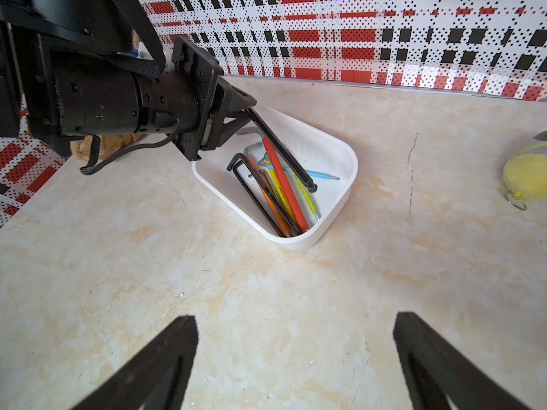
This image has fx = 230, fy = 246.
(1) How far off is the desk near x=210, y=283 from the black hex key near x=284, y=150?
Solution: About 210 mm
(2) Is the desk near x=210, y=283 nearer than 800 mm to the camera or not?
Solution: Yes
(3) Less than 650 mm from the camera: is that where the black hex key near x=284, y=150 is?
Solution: Yes
